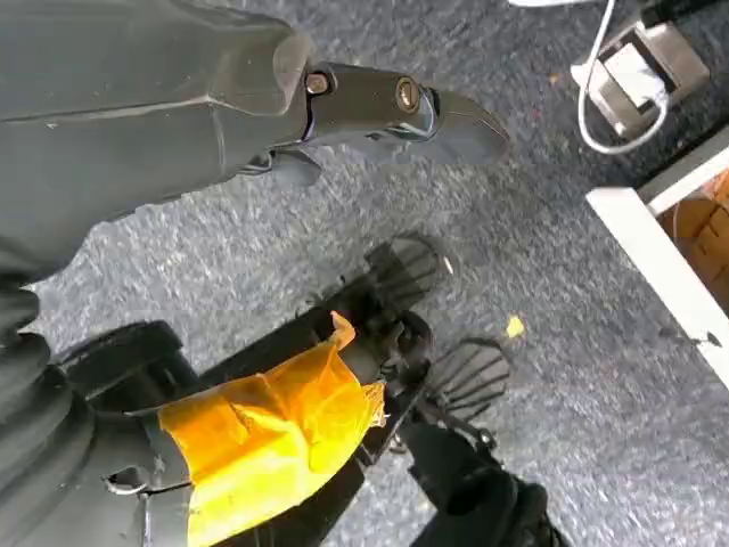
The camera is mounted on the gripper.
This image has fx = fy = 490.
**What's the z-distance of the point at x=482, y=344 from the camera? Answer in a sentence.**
The point at x=482, y=344 appears at a camera distance of 735 mm.

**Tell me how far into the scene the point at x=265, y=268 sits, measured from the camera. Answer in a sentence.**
The point at x=265, y=268 lies at roughly 794 mm from the camera.

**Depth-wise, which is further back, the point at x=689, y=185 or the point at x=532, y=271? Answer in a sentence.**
Between the point at x=689, y=185 and the point at x=532, y=271, the object deeper in the scene is the point at x=532, y=271.

